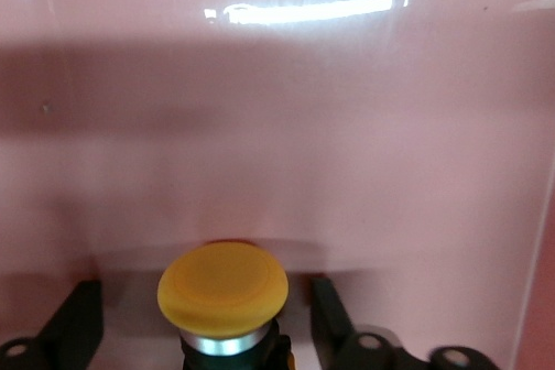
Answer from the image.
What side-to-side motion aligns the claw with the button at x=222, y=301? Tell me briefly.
Close to 0.7 cm right.
